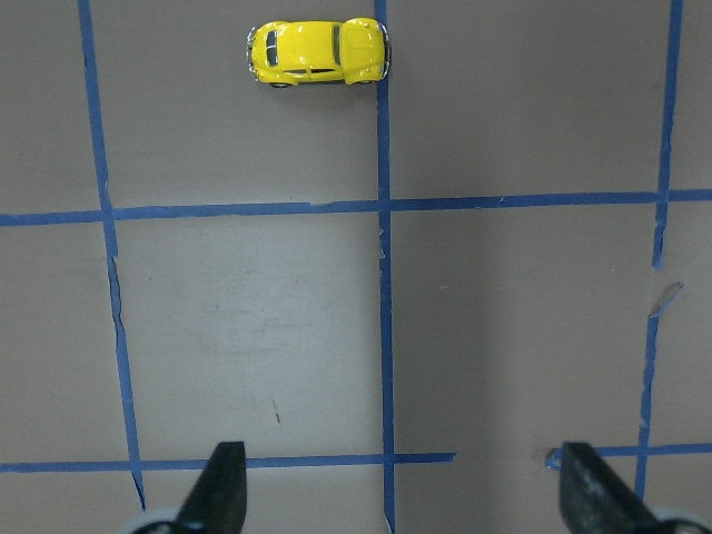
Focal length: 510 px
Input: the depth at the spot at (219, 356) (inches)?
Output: 18.3
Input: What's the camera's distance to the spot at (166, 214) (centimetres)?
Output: 44.2
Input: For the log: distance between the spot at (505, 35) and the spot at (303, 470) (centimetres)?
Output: 42.2
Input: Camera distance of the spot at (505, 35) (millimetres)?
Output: 419
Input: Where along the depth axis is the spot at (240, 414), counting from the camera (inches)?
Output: 18.7
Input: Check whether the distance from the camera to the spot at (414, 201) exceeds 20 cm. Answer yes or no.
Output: Yes.
